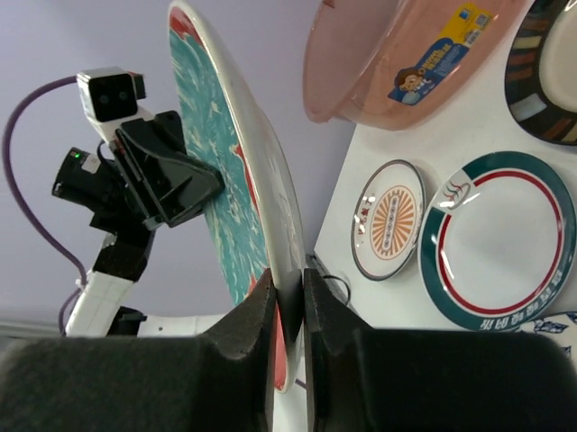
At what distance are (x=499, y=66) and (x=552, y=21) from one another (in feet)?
0.240

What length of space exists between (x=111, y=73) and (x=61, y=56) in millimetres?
461

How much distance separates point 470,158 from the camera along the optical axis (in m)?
0.452

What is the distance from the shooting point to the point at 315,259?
0.861 meters

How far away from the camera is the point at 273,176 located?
0.122 meters

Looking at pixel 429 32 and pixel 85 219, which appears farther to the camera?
pixel 85 219

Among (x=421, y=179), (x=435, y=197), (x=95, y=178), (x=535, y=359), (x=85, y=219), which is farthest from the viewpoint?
(x=85, y=219)

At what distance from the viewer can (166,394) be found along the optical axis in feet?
0.102

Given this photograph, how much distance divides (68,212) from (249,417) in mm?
831

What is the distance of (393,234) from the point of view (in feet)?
1.857

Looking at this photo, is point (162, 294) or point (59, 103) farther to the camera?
point (162, 294)

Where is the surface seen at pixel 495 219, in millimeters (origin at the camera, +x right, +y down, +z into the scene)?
(227, 1, 395)

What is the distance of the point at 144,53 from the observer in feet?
2.242

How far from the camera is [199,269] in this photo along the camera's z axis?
88.1 centimetres

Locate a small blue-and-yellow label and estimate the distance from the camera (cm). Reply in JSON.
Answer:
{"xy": [447, 44], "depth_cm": 42.4}

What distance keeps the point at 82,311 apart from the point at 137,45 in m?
0.500

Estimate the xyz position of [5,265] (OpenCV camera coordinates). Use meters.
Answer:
(-0.627, 0.102, 0.766)

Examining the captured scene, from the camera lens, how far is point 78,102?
0.679 metres
